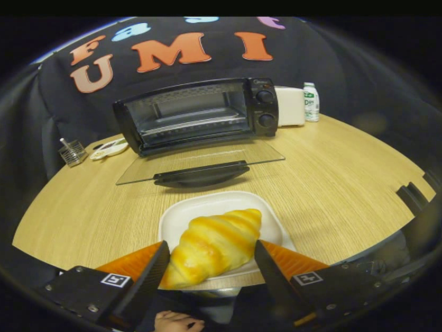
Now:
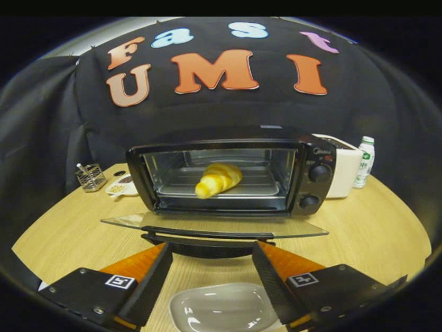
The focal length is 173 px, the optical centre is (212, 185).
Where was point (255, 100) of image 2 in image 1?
[209, 69]
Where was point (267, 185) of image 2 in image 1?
[229, 115]
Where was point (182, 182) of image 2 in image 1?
[159, 126]
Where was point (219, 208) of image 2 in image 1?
[194, 137]
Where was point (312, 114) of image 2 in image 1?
[262, 74]
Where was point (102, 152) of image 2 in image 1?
[74, 140]
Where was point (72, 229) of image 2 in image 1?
[66, 195]
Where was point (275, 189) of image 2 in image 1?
[235, 119]
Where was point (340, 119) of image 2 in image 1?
[289, 76]
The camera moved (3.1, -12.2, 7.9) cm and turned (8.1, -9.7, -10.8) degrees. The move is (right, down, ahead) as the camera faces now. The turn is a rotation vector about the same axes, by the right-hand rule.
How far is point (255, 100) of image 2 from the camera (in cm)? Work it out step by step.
In image 1: (209, 69)
Lens distortion: too large to triangulate
Depth ≈ 67.9 cm
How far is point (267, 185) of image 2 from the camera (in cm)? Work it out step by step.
In image 1: (229, 115)
Lens distortion: too large to triangulate
Depth ≈ 34.7 cm
